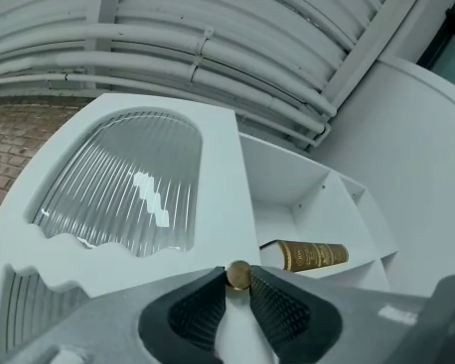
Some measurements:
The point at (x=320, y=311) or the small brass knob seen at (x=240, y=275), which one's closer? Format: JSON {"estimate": "point at (x=320, y=311)"}
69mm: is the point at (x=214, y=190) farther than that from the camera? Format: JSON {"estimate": true}
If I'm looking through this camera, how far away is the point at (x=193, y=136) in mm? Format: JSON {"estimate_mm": 218}
